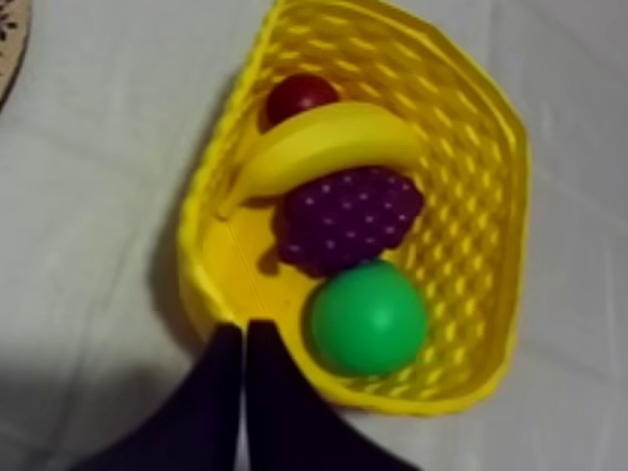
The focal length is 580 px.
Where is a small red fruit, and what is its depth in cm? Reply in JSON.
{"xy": [298, 97], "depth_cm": 34.3}
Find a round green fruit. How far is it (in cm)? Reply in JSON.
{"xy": [368, 319], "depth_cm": 30.0}
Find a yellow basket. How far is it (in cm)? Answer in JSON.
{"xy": [495, 228], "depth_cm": 31.8}
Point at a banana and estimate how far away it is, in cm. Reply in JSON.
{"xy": [323, 148], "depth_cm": 31.5}
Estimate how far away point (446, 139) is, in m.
0.366
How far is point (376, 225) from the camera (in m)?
0.324
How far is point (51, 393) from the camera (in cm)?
27.4
